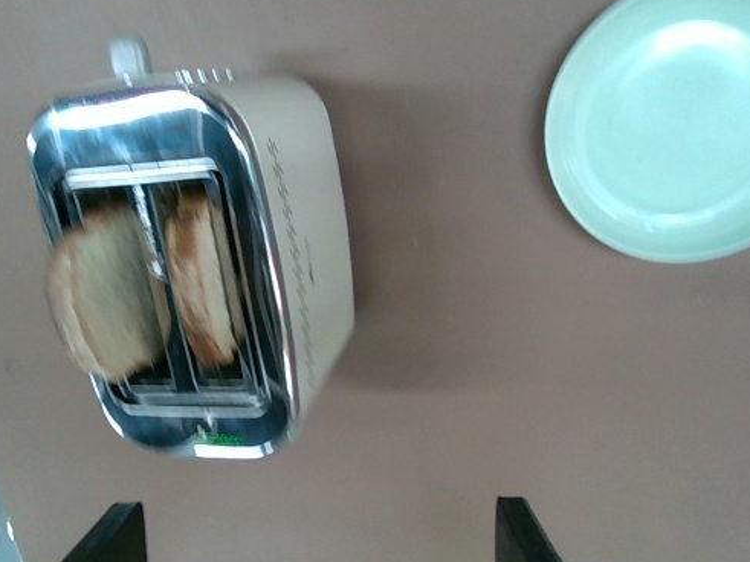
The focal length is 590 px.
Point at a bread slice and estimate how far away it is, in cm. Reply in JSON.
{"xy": [110, 313], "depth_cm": 35.9}
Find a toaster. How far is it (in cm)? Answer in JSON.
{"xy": [138, 138], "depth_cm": 33.4}
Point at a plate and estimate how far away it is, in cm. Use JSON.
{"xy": [695, 121], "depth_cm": 42.7}
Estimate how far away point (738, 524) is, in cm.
54.0
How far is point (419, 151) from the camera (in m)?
0.48
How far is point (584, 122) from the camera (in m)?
0.44
